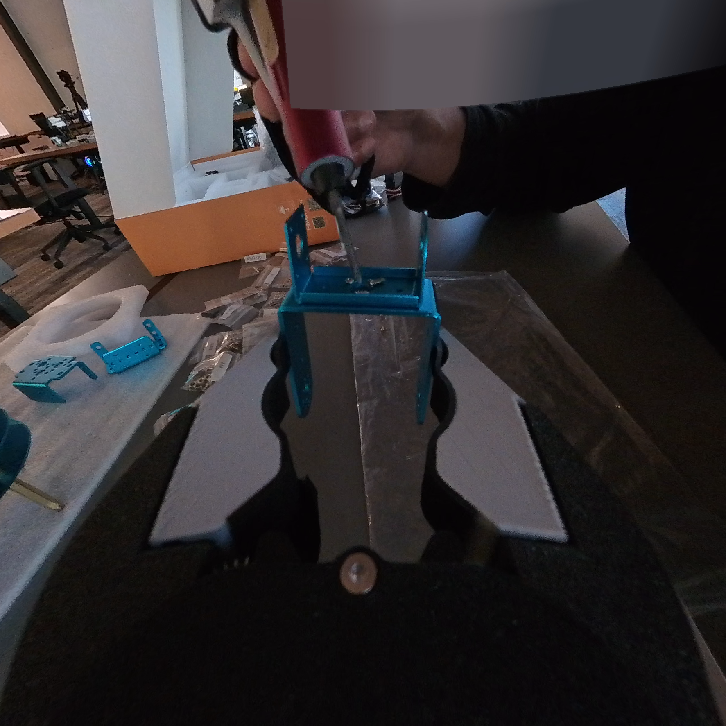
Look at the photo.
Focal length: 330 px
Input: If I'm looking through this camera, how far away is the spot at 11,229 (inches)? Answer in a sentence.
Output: It's 35.9 inches away.
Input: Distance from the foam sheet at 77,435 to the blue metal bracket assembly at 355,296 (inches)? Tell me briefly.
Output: Roughly 11.8 inches.
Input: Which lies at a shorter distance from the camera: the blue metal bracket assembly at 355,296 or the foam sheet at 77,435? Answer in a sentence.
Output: It looks like the blue metal bracket assembly is nearer.
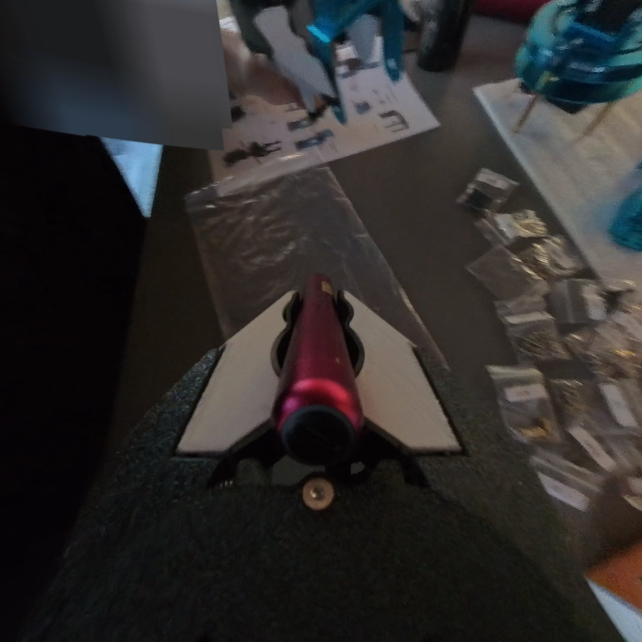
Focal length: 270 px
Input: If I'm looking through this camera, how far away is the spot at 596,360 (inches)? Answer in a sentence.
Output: It's 8.5 inches away.
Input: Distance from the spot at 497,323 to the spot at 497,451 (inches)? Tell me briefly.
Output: Roughly 8.3 inches.
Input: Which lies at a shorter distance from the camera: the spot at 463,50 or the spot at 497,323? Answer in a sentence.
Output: It looks like the spot at 497,323 is nearer.
